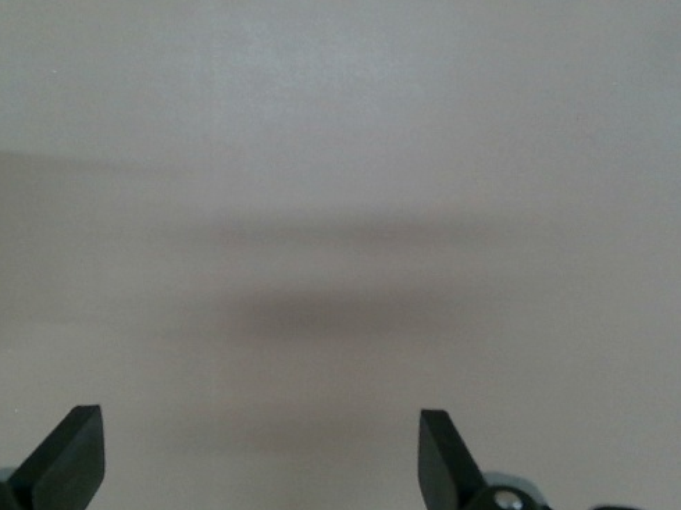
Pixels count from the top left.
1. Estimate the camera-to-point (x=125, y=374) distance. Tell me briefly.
Roughly 56.3 centimetres from the viewpoint.
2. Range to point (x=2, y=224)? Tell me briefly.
I'd estimate 52.2 centimetres.
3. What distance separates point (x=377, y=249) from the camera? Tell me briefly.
That's 54.7 centimetres.
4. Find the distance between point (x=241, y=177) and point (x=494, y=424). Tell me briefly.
It's about 37.4 centimetres.
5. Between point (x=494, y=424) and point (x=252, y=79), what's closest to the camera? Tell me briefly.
That's point (x=252, y=79).
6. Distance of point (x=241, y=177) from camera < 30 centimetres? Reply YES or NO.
NO
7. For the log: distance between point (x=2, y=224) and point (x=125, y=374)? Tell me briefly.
Close to 20.1 centimetres.
